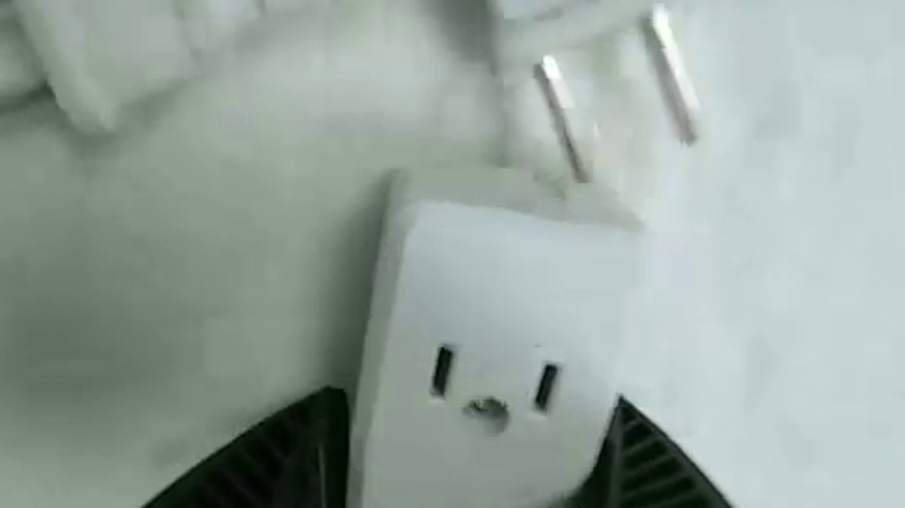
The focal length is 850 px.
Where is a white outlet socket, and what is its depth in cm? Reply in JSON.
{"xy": [487, 320], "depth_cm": 10.3}
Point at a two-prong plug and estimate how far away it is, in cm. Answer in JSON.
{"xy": [583, 2], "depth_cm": 9.6}
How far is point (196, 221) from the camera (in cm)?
11.3
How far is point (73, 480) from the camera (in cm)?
13.2
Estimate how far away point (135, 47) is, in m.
0.101
